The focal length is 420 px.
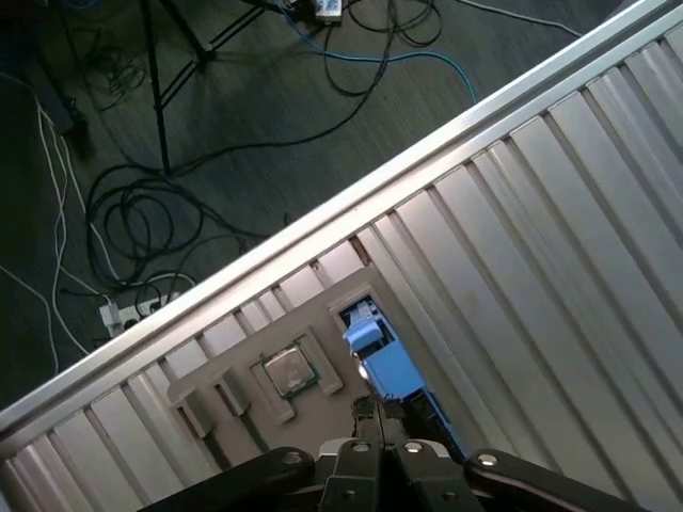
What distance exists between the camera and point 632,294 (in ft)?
1.188

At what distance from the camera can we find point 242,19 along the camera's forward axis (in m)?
1.153

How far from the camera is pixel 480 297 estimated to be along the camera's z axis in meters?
0.364

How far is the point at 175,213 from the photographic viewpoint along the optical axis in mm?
1204

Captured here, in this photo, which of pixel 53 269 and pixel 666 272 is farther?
pixel 53 269

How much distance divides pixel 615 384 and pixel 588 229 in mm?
136

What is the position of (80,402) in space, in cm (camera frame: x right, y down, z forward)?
(-22.9, 12.4, 36.7)

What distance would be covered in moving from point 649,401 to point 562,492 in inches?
13.74

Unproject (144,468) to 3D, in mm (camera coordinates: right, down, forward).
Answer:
(-172, 182, 366)

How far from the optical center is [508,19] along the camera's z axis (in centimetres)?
119.9

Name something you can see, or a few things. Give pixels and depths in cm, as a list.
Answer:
- grey fixture (308, 320): 35.8 cm
- disk (386, 367): 20.7 cm

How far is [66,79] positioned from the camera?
120.7 centimetres

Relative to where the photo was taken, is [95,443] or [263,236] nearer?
[95,443]

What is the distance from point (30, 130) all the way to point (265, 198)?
71.8cm

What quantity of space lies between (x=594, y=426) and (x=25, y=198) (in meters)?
1.467

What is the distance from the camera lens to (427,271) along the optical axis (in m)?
0.366

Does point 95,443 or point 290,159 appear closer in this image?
point 95,443

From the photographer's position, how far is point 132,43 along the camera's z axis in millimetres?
1201
